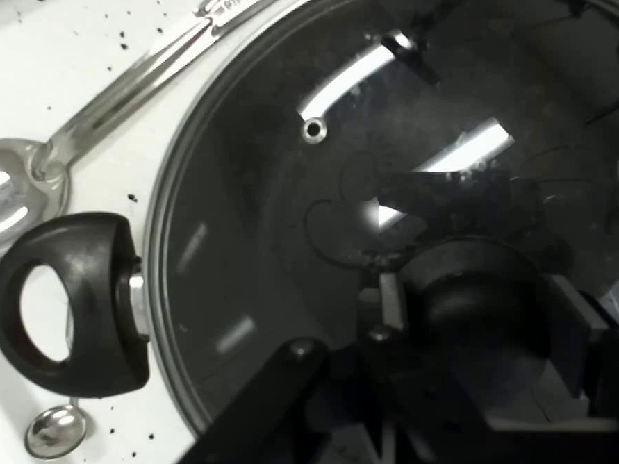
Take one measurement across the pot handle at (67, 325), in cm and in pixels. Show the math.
Real size ≈ 7.8 cm
Edges: (57, 218), (74, 396)
Apparent size = √((74 − 57)² + (396 − 218)²) = 179 px
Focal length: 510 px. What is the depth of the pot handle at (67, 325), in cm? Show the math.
Depth = focal length × real size ÷ apparent size = 510 × 7.8 ÷ 179 = 22.2 cm
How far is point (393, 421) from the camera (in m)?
0.102
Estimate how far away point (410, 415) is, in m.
0.093
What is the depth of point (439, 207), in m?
0.216
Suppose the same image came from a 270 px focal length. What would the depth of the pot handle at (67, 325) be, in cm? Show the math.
Depth = focal length × real size ÷ apparent size = 270 × 7.8 ÷ 179 = 11.8 cm
